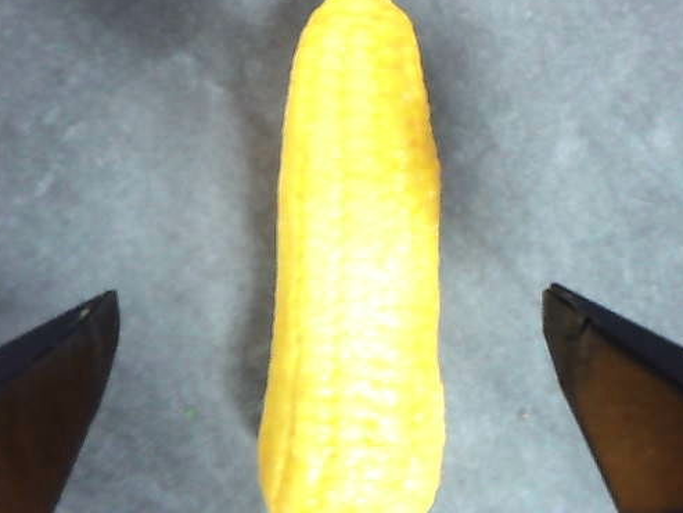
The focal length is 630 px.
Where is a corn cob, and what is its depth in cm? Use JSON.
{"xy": [358, 265], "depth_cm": 14.7}
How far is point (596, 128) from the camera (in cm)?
18.6
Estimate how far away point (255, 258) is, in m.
0.18
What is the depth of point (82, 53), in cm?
17.5
